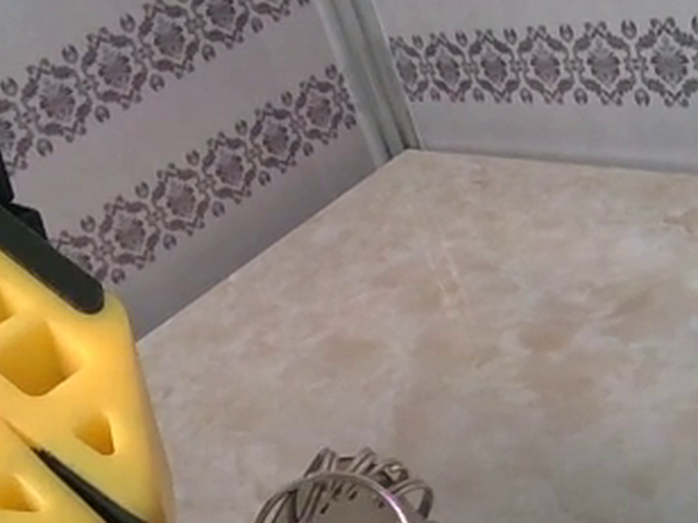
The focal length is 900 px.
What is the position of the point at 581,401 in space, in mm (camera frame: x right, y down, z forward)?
(132, 80, 505)

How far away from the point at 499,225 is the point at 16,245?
620 mm

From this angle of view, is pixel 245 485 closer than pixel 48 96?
Yes

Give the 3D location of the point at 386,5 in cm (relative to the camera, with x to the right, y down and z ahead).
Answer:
(3.6, -24.7, 89.6)

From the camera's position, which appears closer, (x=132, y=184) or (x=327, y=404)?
(x=327, y=404)

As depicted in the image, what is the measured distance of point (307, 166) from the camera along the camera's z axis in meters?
0.932

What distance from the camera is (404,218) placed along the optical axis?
796mm

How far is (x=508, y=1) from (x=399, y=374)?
1.184ft

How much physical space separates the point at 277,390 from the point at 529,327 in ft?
0.595

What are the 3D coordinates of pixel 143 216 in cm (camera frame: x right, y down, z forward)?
(-19.0, -4.1, 82.8)

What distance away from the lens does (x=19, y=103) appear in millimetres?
746

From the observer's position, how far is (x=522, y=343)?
0.575 metres

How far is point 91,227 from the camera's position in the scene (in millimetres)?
799

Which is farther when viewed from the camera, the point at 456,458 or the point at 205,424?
the point at 205,424

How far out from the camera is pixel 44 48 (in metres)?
0.753

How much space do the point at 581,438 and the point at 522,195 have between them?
30.9 cm

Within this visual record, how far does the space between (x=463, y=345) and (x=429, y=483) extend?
0.131 metres

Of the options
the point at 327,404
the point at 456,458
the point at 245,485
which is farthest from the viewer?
the point at 327,404

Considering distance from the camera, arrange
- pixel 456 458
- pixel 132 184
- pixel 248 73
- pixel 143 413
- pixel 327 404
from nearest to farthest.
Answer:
pixel 143 413 < pixel 456 458 < pixel 327 404 < pixel 132 184 < pixel 248 73

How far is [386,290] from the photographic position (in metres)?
0.699

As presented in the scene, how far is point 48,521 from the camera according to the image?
9.5 cm

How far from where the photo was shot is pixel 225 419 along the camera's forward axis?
0.624 m

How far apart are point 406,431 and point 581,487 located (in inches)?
4.80
